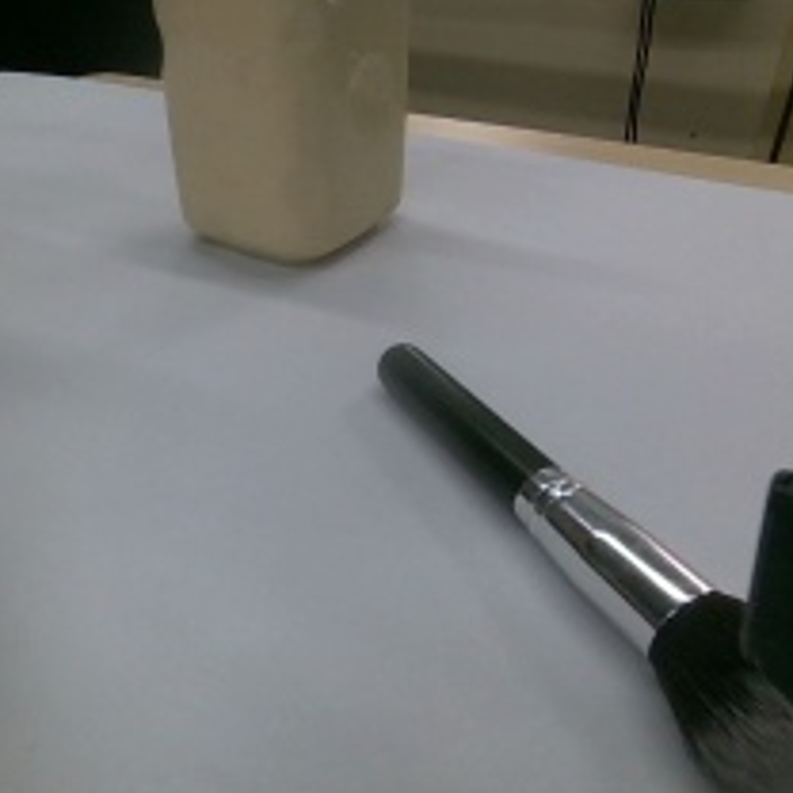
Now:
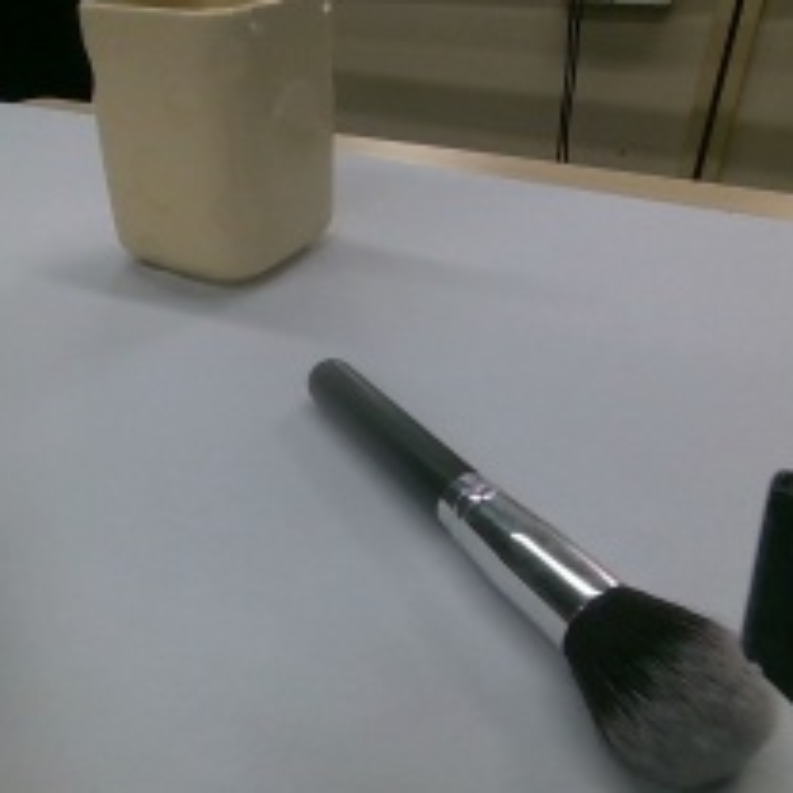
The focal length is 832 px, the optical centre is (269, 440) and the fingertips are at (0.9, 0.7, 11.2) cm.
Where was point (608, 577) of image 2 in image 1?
[698, 581]
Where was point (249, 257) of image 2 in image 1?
[317, 237]
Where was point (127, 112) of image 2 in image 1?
[198, 87]
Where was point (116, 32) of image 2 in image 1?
[190, 4]
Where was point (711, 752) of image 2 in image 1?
out of view
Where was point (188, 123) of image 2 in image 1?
[261, 99]
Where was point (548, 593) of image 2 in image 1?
[635, 597]
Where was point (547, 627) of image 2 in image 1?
[632, 632]
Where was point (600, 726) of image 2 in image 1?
[690, 739]
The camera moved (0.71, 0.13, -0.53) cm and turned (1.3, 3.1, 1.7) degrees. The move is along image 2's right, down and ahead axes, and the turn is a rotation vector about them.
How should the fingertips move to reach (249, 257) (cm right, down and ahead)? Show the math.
Match in image 1: (317, 237)
Lens distortion: small
Without the rotation = (317, 237) rotated by (-1.3, -3.1, -1.7) degrees = (266, 257)
Parallax in x = 266 - 249 = 17 px
Pixels from centre = 266 - 269 = -3 px
Depth = (focal length * move right - pixels from centre * move ahead) / parallax = (832 * 0.71 - (-3) * (-0.53)) / 17 = (590.72 - 1.59) / 17 = 589.13 / 17 = 34.7 cm
Right of the camera = (x - centre x) * depth / focal length = (249 - 269) * 34.7 / 832 = -0.8 cm
Down from the camera = (y - centre y) * depth / focal length = (257 - 440) * 34.7 / 832 = -7.6 cm
Offset = (right, down, depth) - fingertips = (-0.8, -7.6, 34.7) - (0.9, 0.7, 11.2) = (-1.7, -8.3, 23.5) cm
Between the fingers? no
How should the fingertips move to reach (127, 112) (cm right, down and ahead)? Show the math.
Match in image 1: (198, 87)
Lens distortion: small
Without the rotation = (198, 87) rotated by (-1.3, -3.1, -1.7) degrees = (143, 110)
Parallax in x = 143 - 127 = 16 px
Pixels from centre = 143 - 269 = -126 px
Depth = (focal length * move right - pixels from centre * move ahead) / parallax = (832 * 0.71 - (-126) * (-0.53)) / 16 = (590.72 - 66.78) / 16 = 523.94 / 16 = 32.7 cm
Right of the camera = (x - centre x) * depth / focal length = (127 - 269) * 32.7 / 832 = -5.6 cm
Down from the camera = (y - centre y) * depth / focal length = (112 - 440) * 32.7 / 832 = -12.9 cm
Offset = (right, down, depth) - fingertips = (-5.6, -12.9, 32.7) - (0.9, 0.7, 11.2) = (-6.5, -13.6, 21.5) cm
Between the fingers? no
